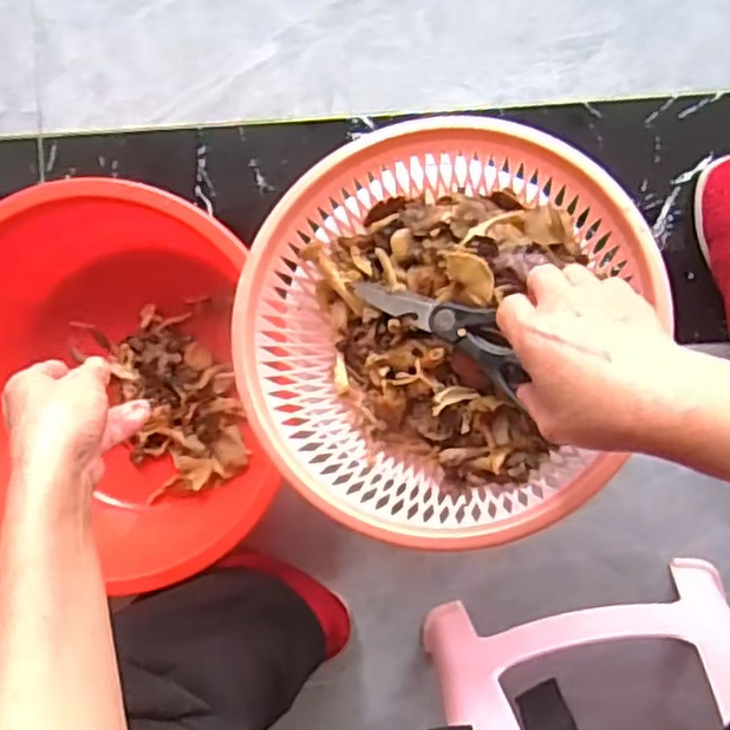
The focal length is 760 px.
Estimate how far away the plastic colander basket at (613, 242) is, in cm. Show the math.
Opposite edges: (232, 323), (675, 323)
Actual span ≈ 31.0 cm
Span in pixels = 675 − 232 = 443 px
Depth = focal length × actual span ÷ span in pixels = 760 × 31.0 ÷ 443 = 53.2 cm
